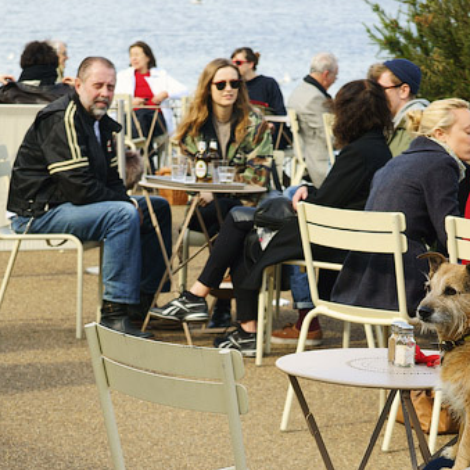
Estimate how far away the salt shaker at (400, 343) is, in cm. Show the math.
Endpoints: (401, 320), (401, 367)
Real size: about 12.9 cm
Size in pixels = 367 - 320 = 47 px
Focal length: about 1330 px
Depth = focal length * real size / size in pixels = 1330 * 12.9 / 47 = 365.0 cm
